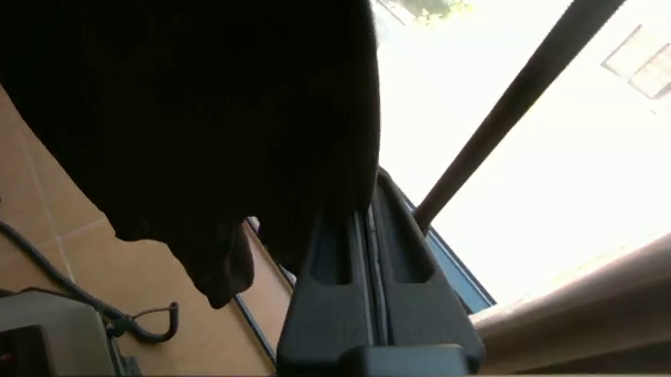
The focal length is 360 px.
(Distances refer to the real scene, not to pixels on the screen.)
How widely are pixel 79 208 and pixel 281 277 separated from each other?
661 mm

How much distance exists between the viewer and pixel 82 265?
1.00 metres

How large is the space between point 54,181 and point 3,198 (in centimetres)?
13.5

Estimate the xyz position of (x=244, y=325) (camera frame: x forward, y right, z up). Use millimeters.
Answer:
(1001, -257, -388)

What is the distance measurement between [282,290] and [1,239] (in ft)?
2.67

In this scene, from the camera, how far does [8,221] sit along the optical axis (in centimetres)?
102.3

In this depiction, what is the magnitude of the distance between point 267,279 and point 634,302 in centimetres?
86.3

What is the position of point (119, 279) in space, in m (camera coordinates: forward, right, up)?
(1.002, -0.616, -0.260)

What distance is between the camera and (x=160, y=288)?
101.1 centimetres

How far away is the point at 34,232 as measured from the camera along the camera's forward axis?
1.02 metres

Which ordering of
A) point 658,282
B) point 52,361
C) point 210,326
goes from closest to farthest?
point 658,282
point 52,361
point 210,326

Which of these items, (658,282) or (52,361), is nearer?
(658,282)

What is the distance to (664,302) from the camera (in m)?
0.48

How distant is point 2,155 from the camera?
1.12m

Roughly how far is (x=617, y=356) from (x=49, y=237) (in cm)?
138.2

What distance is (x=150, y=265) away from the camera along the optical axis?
3.409 feet

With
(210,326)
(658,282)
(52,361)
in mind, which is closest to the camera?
(658,282)

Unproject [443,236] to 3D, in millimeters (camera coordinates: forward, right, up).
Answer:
(1283, 389, -172)

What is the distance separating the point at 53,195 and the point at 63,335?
57.7 centimetres

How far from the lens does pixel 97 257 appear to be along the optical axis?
3.349ft

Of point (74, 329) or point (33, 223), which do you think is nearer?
point (74, 329)

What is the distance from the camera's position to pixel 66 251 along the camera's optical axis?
39.79 inches

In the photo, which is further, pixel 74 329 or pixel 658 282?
pixel 74 329
